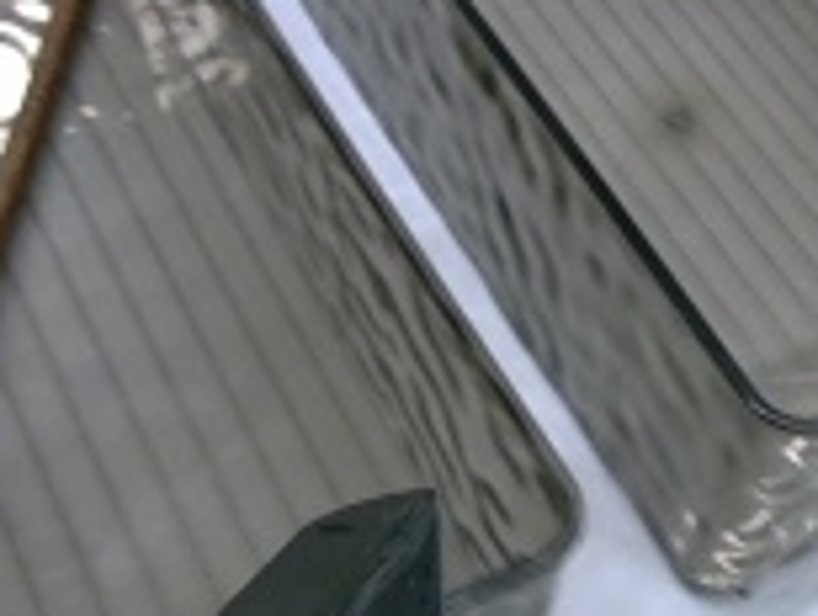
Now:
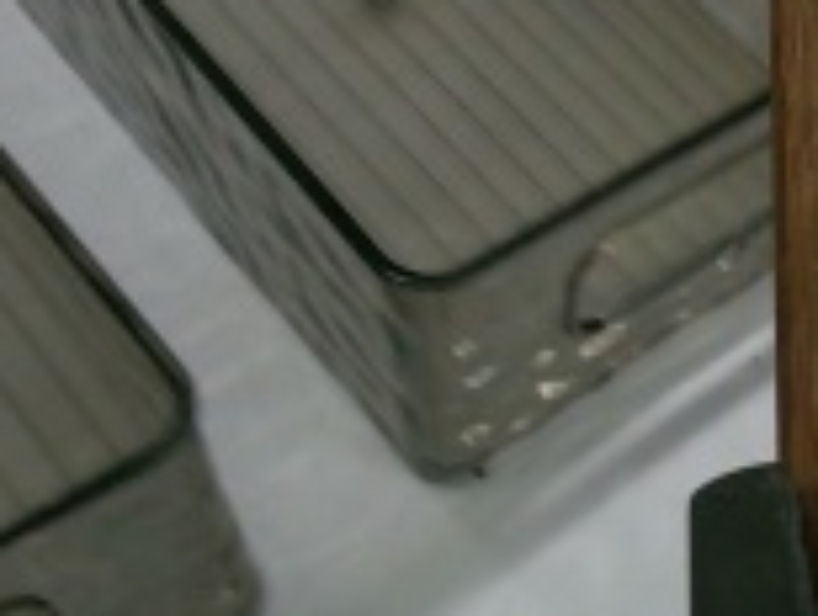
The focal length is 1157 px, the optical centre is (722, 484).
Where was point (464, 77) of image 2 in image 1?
[751, 204]
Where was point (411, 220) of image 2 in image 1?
hidden
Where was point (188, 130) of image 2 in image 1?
[538, 235]
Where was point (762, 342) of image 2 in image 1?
out of view
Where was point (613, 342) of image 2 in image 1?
out of view
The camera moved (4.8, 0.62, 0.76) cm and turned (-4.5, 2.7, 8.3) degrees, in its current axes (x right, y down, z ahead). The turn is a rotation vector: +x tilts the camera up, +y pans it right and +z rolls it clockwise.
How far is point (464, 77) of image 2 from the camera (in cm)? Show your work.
Match in image 1: (751, 204)
Lens distortion: small
Corrected for the turn = (751, 204) rotated by (4.5, -2.7, -8.3) degrees = (648, 108)
Parallax in x = 648 − 464 = 184 px
Pixels from centre = 648 − 722 = -74 px
Depth = (focal length × move right − pixels from centre × move ahead) ÷ parallax = (1157 × 4.8 − (-74) × 0.76) ÷ 184 = (5553.6 − (-56.24)) ÷ 184 = 5609.84 ÷ 184 = 30.5 cm
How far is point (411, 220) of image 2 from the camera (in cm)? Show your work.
Match in image 1: hidden, so can't triangulate
Depth ≈ 28.0 cm
